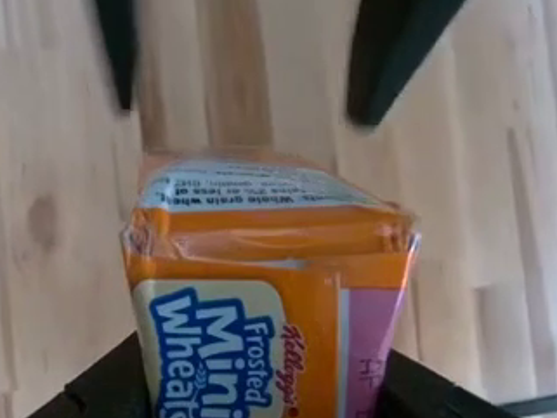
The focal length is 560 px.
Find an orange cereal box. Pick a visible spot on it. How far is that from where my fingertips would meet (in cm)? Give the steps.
Where the fingertips would meet: pixel (250, 339), depth ≈ 10.9 cm
Orange cereal box: pixel (268, 252), depth ≈ 7.5 cm
Forward = object depth - fingertip depth = 7.5 - 10.9 = -3.4 cm
Right of the fingertips ≈ -0.1 cm
Down from the fingertips ≈ -1.7 cm
Total distance = √(forward² + right² + down²) = √((-3.4)² + (-0.1)² + (-1.7)²) = 3.8 cm
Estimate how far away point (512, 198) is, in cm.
40.7
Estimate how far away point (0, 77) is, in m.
0.346
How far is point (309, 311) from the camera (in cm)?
7.5
